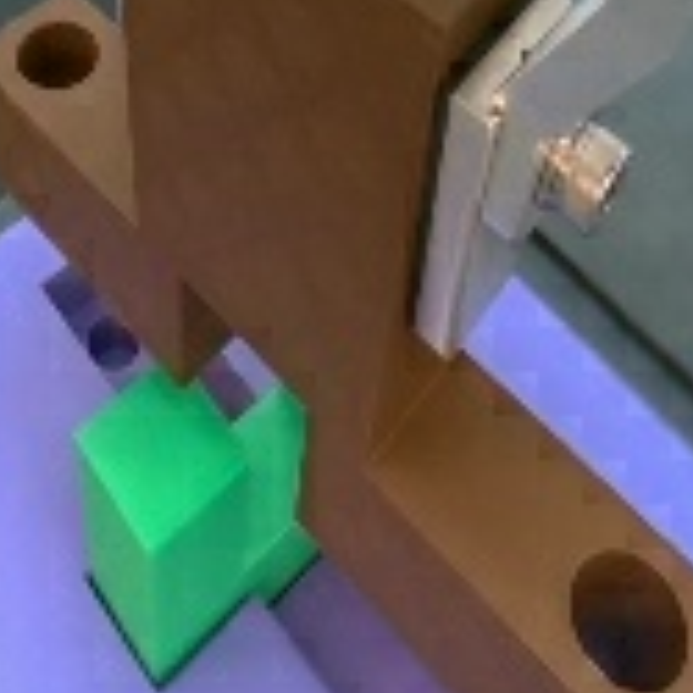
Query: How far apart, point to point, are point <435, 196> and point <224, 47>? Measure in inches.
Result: 1.4 inches
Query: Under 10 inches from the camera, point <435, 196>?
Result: Yes
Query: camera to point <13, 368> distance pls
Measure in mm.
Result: 262 millimeters
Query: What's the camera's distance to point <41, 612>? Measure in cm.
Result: 22.6 centimeters
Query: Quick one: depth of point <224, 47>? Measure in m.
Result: 0.125 meters
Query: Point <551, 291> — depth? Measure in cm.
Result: 38.9 centimeters
